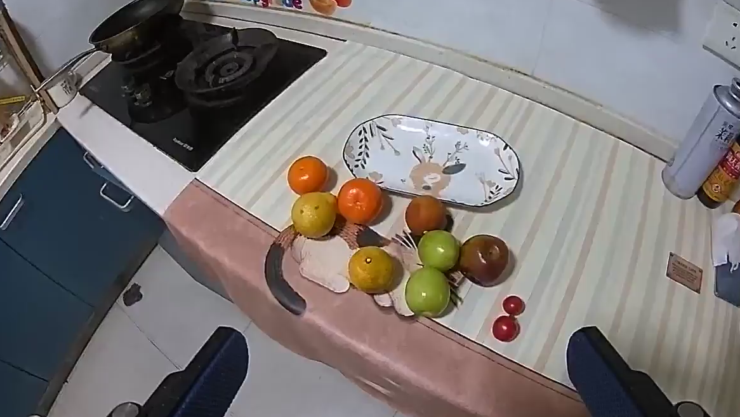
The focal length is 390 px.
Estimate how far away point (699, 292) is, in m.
0.49
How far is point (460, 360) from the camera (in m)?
0.46
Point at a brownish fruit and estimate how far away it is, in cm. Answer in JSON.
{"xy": [425, 215], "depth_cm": 52.1}
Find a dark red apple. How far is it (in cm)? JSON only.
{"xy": [485, 260], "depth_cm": 47.9}
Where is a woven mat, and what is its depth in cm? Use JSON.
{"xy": [322, 263], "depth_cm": 53.5}
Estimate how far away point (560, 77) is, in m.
0.66
